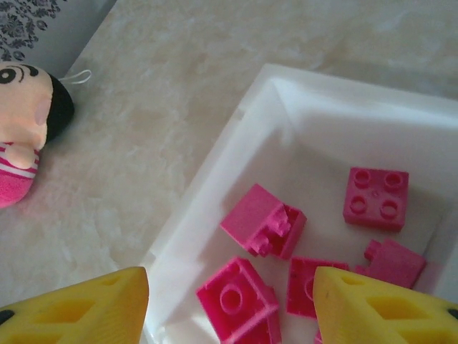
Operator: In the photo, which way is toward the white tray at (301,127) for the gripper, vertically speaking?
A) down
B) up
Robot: B
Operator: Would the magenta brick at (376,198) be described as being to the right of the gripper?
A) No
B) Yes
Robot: B
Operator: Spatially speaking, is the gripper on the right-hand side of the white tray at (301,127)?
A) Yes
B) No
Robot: B
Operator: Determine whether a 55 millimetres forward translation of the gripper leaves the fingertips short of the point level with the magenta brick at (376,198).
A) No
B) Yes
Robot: B
